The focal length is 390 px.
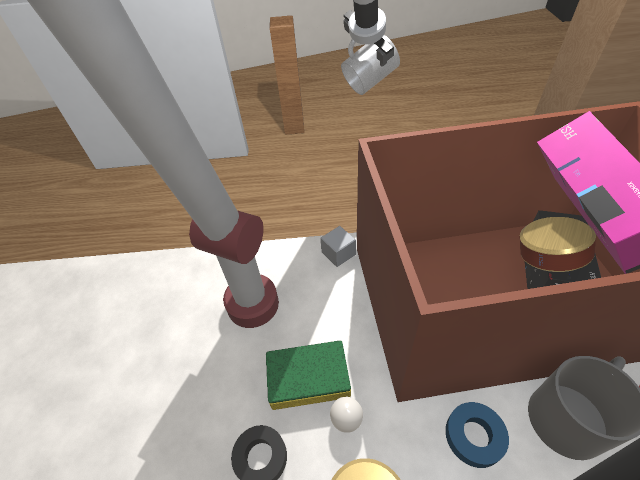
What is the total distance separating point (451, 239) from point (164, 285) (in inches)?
19.08

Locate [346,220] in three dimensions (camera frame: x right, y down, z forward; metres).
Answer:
(0.107, -0.079, 1.576)

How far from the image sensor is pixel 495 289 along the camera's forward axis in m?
0.596

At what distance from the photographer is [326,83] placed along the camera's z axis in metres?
2.310

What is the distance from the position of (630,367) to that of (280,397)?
45.6cm

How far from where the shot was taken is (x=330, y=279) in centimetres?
62.9

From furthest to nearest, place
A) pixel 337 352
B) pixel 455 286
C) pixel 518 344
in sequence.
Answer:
pixel 455 286 > pixel 337 352 > pixel 518 344

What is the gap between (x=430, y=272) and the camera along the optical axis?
0.623 metres

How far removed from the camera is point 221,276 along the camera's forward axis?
64.6 centimetres

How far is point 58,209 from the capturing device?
172.0cm

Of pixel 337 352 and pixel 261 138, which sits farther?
pixel 261 138

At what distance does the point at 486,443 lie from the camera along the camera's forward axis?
46.3 cm

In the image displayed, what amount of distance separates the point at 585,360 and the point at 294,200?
133.1 centimetres

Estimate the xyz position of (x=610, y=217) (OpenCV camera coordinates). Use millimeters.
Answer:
(309, -24, 415)

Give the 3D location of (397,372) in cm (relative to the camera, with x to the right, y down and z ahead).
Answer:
(9.3, 15.9, 47.0)

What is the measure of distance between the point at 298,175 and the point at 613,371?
1476 mm

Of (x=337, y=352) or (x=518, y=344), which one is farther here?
(x=337, y=352)

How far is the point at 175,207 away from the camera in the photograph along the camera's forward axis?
168.5cm

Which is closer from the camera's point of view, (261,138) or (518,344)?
(518,344)

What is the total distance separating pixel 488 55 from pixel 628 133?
2222 millimetres

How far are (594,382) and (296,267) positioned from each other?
42.6 centimetres

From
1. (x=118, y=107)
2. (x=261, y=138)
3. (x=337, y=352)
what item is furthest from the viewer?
(x=261, y=138)

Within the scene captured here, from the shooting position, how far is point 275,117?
210.2 centimetres
